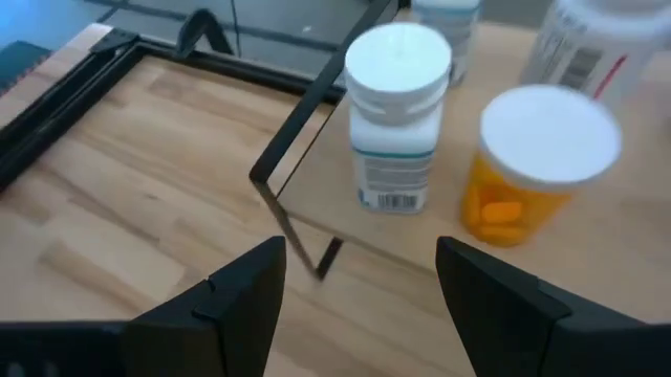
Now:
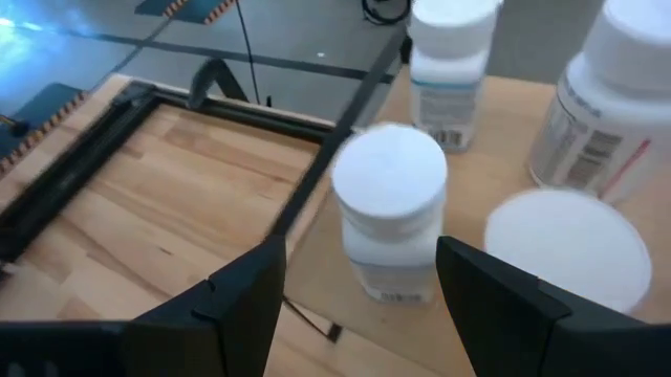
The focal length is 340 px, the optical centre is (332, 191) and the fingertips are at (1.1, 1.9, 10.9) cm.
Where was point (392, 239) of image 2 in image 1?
[396, 121]
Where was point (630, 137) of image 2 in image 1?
[609, 53]
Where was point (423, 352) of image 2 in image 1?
[415, 253]
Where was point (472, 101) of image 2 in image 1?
[466, 29]
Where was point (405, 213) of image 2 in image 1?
[410, 89]
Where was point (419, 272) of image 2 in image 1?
[418, 163]
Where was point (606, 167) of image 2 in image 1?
[587, 84]
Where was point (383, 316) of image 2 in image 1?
[378, 225]
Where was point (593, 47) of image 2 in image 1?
out of view
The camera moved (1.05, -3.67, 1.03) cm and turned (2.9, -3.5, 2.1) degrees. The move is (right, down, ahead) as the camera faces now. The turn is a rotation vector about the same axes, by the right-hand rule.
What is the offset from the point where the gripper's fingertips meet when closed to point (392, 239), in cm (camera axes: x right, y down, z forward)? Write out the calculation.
Match in image 1: (396, 121)
Lens distortion: small
With the camera's turn undone = (396, 121) rotated by (-2.9, 3.5, -2.1) degrees = (415, 135)
Shift in y = 135 - 239 = -104 px
Pixels from centre = 135 - 191 = -56 px
Depth = (focal length · move down - pixels from centre · move ahead) / shift = (340 · (-3.67) - (-56) · 1.03) / (-104) = (-1247.8 - (-57.68)) / (-104) = -1190.12 / (-104) = 11.4 cm
Right of the camera = (x - centre x) · depth / focal length = (392 - 332) · 11.4 / 340 = 2.0 cm
Down from the camera = (y - centre y) · depth / focal length = (239 - 191) · 11.4 / 340 = 1.6 cm
Offset = (right, down, depth) - fingertips = (2.0, 1.6, 11.4) - (1.1, 1.9, 10.9) = (0.9, -0.3, 0.5) cm
Between the fingers? maybe
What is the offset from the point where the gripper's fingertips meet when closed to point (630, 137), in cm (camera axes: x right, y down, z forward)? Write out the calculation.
Match in image 1: (609, 53)
Lens distortion: small
With the camera's turn undone = (609, 53) rotated by (-2.9, 3.5, -2.1) degrees = (634, 55)
Shift in y = 55 - 137 = -82 px
Pixels from centre = 55 - 191 = -136 px
Depth = (focal length · move down - pixels from centre · move ahead) / shift = (340 · (-3.67) - (-136) · 1.03) / (-82) = (-1247.8 - (-140.08)) / (-82) = -1107.72 / (-82) = 13.5 cm
Right of the camera ≈ 12.0 cm
Down from the camera ≈ -2.2 cm
Offset = (right, down, depth) - fingertips = (12.0, -2.2, 13.5) - (1.1, 1.9, 10.9) = (10.9, -4.1, 2.6) cm
Between the fingers? no
